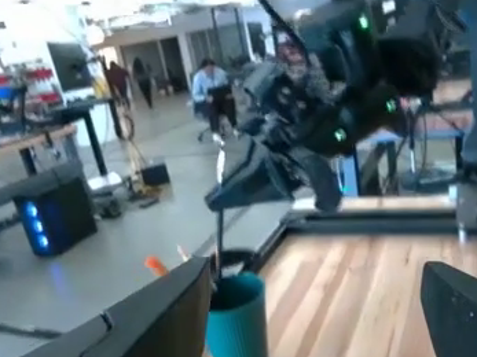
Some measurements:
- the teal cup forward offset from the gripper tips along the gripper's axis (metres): 0.282
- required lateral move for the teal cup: left
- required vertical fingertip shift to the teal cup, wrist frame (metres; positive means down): +0.206
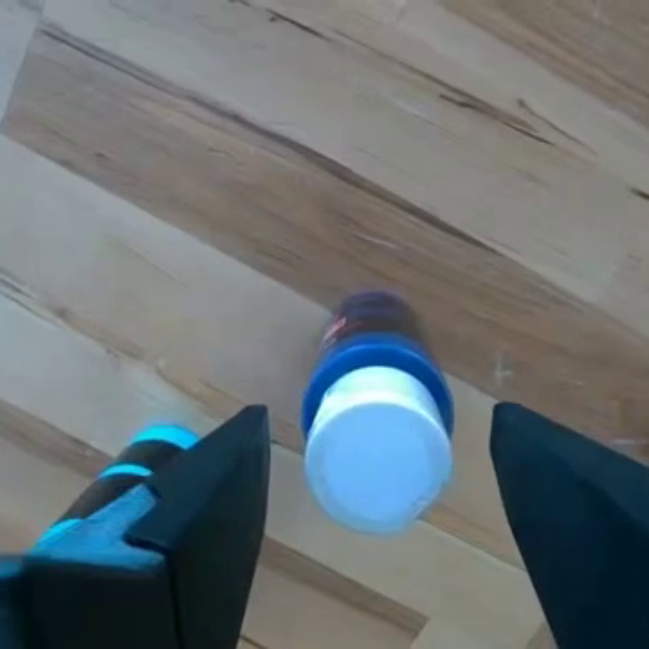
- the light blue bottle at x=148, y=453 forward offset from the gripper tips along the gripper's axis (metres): 0.067
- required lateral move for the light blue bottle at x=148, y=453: left
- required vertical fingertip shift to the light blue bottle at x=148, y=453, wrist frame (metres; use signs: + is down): +0.050
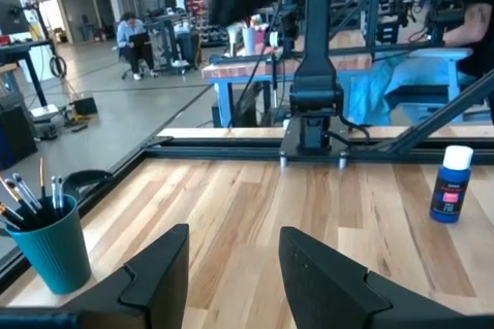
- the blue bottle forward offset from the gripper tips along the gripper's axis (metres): 0.295
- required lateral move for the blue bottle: right
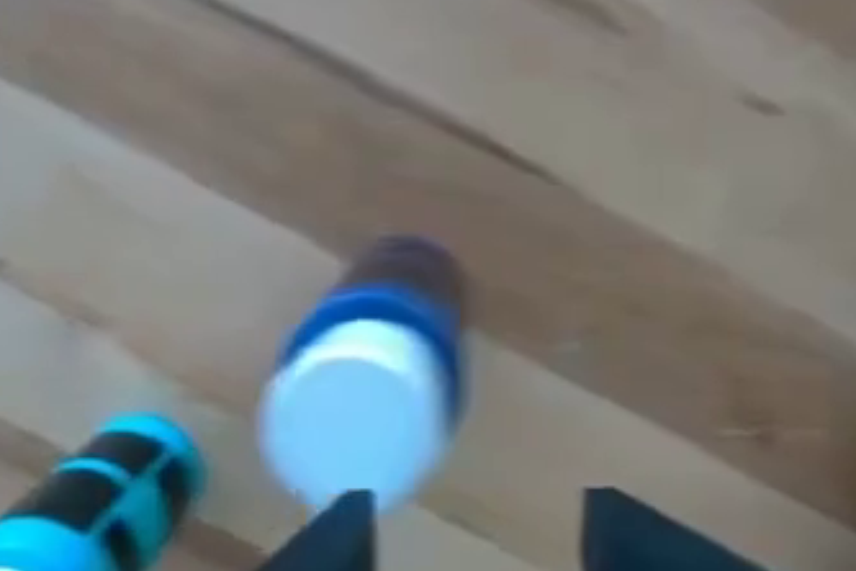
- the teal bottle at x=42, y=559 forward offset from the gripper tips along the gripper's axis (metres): 0.045
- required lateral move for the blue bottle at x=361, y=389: left
